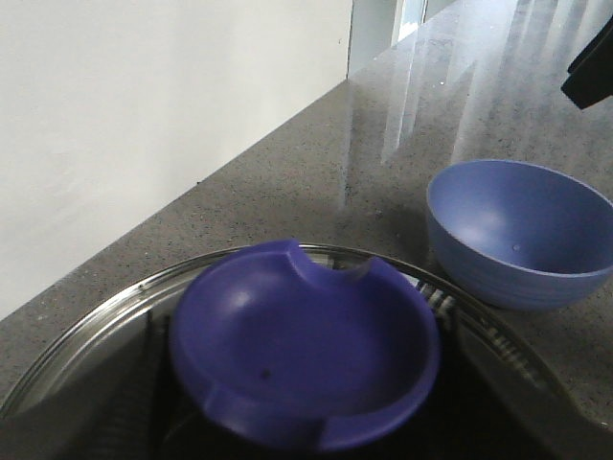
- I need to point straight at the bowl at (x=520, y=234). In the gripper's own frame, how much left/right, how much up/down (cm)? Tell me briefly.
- It's 19.3 cm right and 9.5 cm down.
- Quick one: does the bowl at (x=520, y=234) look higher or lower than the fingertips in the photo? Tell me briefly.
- In the photo, the bowl at (x=520, y=234) appears higher than the fingertips.
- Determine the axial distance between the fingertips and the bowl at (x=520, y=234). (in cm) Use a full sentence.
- For the fingertips to be even with the bowl at (x=520, y=234), the arm must advance 28.7 cm.
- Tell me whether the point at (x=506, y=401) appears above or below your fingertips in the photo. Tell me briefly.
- In the photo, the point at (x=506, y=401) is below the fingertips.
